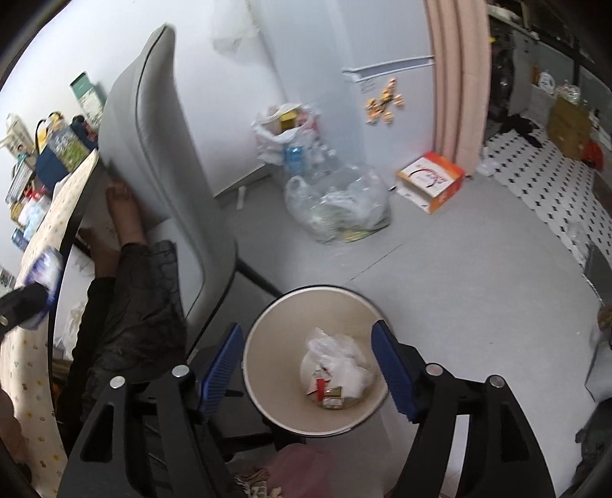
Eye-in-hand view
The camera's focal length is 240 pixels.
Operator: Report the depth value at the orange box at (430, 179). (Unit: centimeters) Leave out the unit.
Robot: 82.3
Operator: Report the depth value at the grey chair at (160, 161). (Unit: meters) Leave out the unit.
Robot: 0.252
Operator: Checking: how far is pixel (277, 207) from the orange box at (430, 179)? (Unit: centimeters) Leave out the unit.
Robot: 70.8
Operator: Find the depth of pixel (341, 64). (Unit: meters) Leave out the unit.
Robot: 0.508
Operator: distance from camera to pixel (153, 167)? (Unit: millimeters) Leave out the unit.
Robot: 251
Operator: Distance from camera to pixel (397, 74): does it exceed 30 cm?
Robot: yes
